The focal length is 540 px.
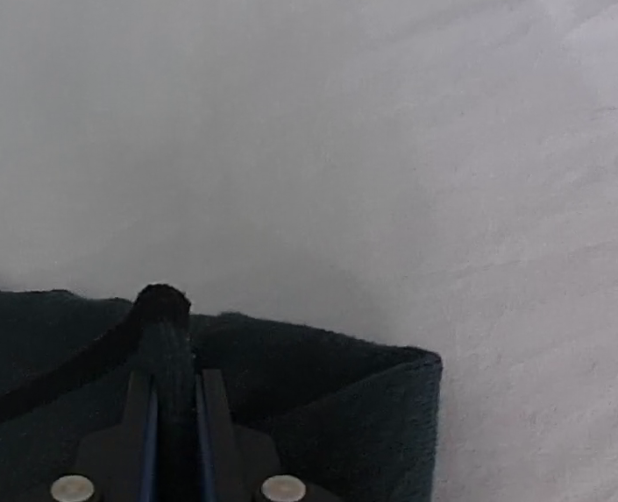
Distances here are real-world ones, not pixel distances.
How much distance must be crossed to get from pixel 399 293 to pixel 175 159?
9.5cm

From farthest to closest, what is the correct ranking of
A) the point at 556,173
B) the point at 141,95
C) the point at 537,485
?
the point at 141,95 → the point at 556,173 → the point at 537,485

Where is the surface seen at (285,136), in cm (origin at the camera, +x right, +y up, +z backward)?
(-0.7, 3.8, -17.7)

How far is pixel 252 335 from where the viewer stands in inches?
5.08

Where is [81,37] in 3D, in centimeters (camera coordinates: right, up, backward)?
(-11.9, 11.7, -25.7)

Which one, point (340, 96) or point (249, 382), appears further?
point (340, 96)

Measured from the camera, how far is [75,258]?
17.7cm

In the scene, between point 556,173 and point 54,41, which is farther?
point 54,41

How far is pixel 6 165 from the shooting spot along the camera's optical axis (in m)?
0.219

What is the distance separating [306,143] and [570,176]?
0.278ft

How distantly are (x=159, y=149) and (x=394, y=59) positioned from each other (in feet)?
0.302

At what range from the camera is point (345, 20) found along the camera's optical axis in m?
0.199

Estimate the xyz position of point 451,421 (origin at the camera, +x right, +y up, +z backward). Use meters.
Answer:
(0.036, -0.040, -0.122)

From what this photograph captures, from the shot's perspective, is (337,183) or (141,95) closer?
(337,183)

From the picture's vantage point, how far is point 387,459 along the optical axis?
10.7 cm

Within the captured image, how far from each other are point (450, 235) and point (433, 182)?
0.70 inches

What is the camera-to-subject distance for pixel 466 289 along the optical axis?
0.448 ft

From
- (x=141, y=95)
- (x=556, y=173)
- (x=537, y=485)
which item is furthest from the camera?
(x=141, y=95)

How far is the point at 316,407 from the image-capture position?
11.5 centimetres

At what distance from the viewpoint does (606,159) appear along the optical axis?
14.2 cm

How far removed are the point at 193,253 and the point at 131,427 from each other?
7.8cm

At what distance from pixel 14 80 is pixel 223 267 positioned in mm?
198

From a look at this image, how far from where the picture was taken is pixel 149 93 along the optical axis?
0.211 m
